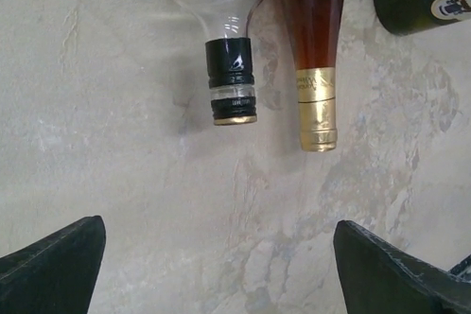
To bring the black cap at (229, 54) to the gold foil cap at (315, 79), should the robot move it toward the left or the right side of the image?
Right
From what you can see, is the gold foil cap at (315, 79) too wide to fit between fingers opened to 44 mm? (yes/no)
No
